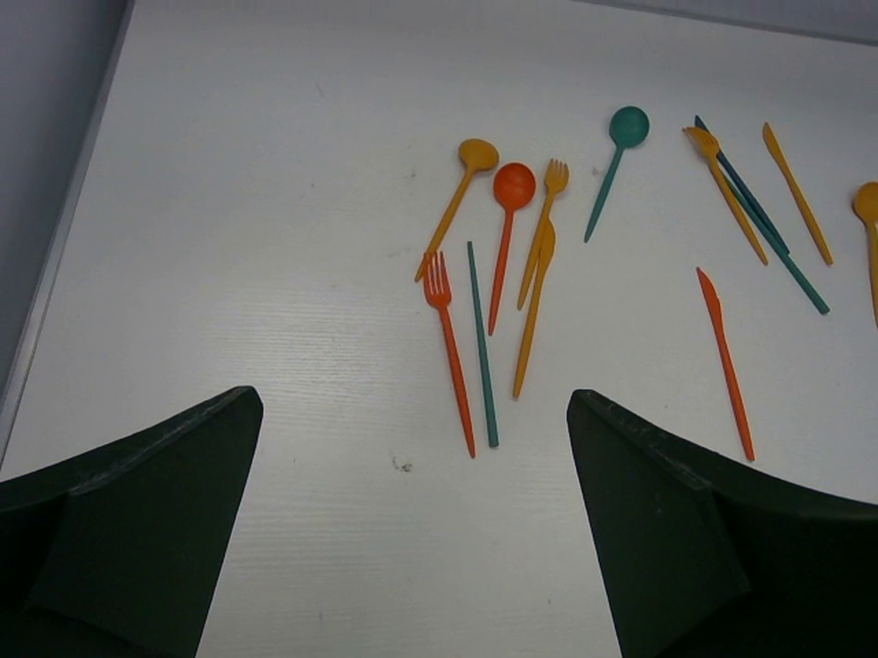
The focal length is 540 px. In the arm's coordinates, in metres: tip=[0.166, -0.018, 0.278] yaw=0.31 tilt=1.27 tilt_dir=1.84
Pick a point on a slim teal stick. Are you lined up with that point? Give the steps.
Slim teal stick: pixel (476, 302)
Where the gripper would land if it went straight down: (370, 496)
Offset right in the picture ≈ 0.084 m
Offset up in the picture ≈ 0.164 m
Picture right, in the arm's axes = (cos(yaw), sin(yaw)) = (cos(0.31), sin(0.31)) = (0.952, 0.305)
Picture up, in the arm's axes = (-sin(yaw), cos(yaw)) = (-0.305, 0.952)
Move = offset right × picture right + offset up × picture up = 0.084 × (0.952, 0.305) + 0.164 × (-0.305, 0.952) = (0.030, 0.182) m
Target = tip + move = (0.166, -0.018) + (0.030, 0.182) = (0.196, 0.164) m
Distance to move = √(0.030² + 0.182²) = 0.184 m
Lined up (within 0.02 m)? 0.184 ≥ 0.02, so no
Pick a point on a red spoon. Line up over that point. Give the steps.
Red spoon: pixel (513, 181)
Where the gripper would land if it went straight down: (370, 496)
Offset right in the picture ≈ 0.119 m
Offset up in the picture ≈ 0.285 m
Picture right, in the arm's axes = (cos(yaw), sin(yaw)) = (cos(0.31), sin(0.31)) = (0.952, 0.305)
Picture up, in the arm's axes = (-sin(yaw), cos(yaw)) = (-0.305, 0.952)
Move = offset right × picture right + offset up × picture up = 0.119 × (0.952, 0.305) + 0.285 × (-0.305, 0.952) = (0.026, 0.308) m
Target = tip + move = (0.166, -0.018) + (0.026, 0.308) = (0.192, 0.290) m
Distance to move = √(0.026² + 0.308²) = 0.309 m
Lined up to begin with (within 0.02 m)? 0.309 ≥ 0.02, so no
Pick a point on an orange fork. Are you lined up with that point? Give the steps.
Orange fork: pixel (436, 288)
Where the gripper would land if it went straight down: (370, 496)
Offset right in the picture ≈ 0.049 m
Offset up in the picture ≈ 0.175 m
Picture right, in the arm's axes = (cos(yaw), sin(yaw)) = (cos(0.31), sin(0.31)) = (0.952, 0.305)
Picture up, in the arm's axes = (-sin(yaw), cos(yaw)) = (-0.305, 0.952)
Move = offset right × picture right + offset up × picture up = 0.049 × (0.952, 0.305) + 0.175 × (-0.305, 0.952) = (-0.007, 0.182) m
Target = tip + move = (0.166, -0.018) + (-0.007, 0.182) = (0.159, 0.164) m
Distance to move = √((-0.007)² + 0.182²) = 0.182 m
Lined up (within 0.02 m)? 0.182 ≥ 0.02, so no
